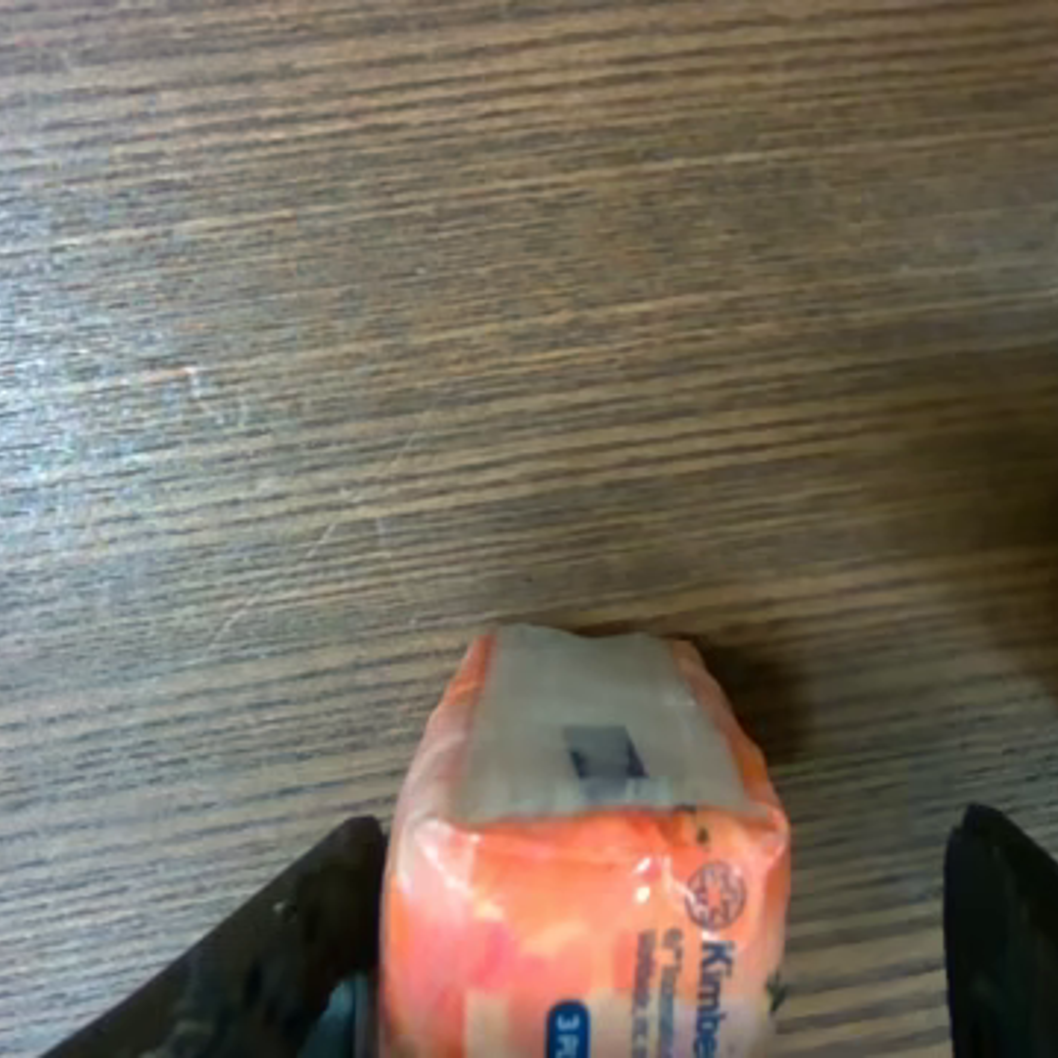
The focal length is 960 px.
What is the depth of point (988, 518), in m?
0.11
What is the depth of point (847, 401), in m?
0.11
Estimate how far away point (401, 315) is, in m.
0.10
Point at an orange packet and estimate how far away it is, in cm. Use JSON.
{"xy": [592, 827], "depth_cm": 6.9}
